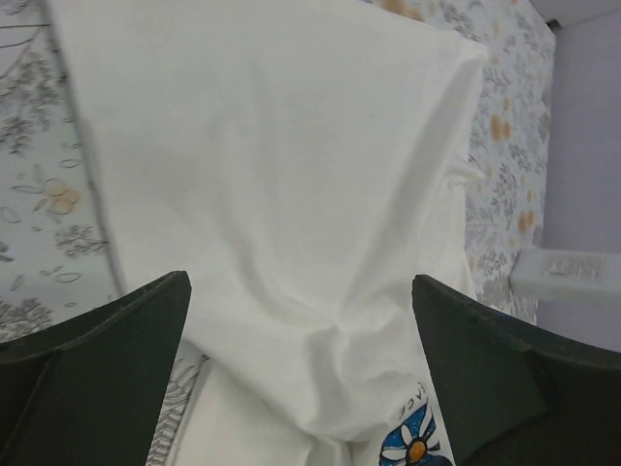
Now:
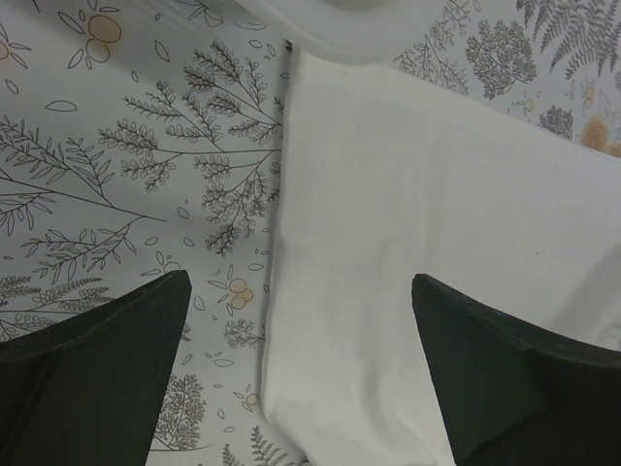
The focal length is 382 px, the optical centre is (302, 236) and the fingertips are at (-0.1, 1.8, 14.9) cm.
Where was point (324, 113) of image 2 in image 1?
out of view
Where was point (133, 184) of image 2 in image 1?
out of view
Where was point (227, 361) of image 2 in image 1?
[72, 275]
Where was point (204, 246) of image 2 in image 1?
out of view
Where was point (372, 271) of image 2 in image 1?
[209, 149]
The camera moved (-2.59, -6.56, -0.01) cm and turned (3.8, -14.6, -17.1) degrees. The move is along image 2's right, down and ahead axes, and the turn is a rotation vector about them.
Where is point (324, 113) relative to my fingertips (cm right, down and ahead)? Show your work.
Same point in image 1: out of view, so can't triangulate
Depth by eye ≈ 21.5 cm
Right of the camera = (x - centre x) * depth / focal length = (324 - 302) * 21.5 / 382 = 1.2 cm
Down from the camera = (y - centre y) * depth / focal length = (113 - 236) * 21.5 / 382 = -6.9 cm
From the fingertips = (right, down, depth) - fingertips = (1.2, -6.9, 21.5) - (-0.1, 1.8, 14.9) = (1.3, -8.7, 6.6) cm
Between the fingers? no
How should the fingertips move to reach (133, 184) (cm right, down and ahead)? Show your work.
Same point in image 1: out of view, so can't triangulate
Depth by eye ≈ 18.0 cm
Right of the camera = (x - centre x) * depth / focal length = (133 - 302) * 18.0 / 382 = -8.0 cm
Down from the camera = (y - centre y) * depth / focal length = (184 - 236) * 18.0 / 382 = -2.5 cm
From the fingertips = (right, down, depth) - fingertips = (-8.0, -2.5, 18.0) - (-0.1, 1.8, 14.9) = (-7.9, -4.3, 3.1) cm
Between the fingers? no
